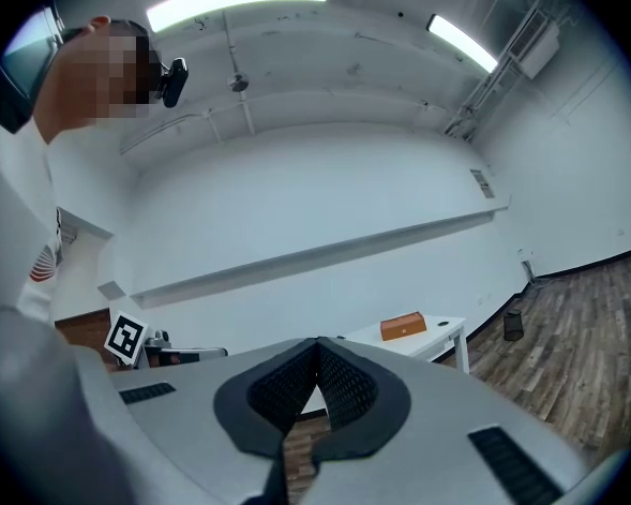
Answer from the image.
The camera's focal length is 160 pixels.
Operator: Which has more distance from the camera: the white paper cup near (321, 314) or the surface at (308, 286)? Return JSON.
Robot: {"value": null}
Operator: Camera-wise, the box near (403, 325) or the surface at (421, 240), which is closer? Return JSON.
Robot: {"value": "box near (403, 325)"}
